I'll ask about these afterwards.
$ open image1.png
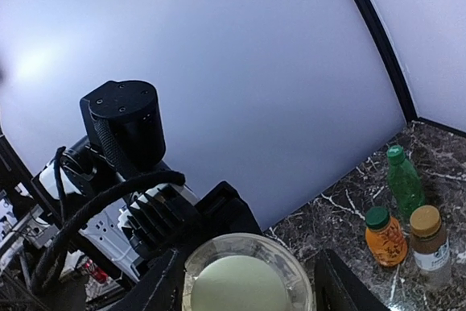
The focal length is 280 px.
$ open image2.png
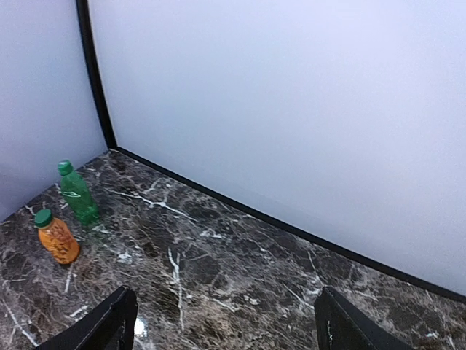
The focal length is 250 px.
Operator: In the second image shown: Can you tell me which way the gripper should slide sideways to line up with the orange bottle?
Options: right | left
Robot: left
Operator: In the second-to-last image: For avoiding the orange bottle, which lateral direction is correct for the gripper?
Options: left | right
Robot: left
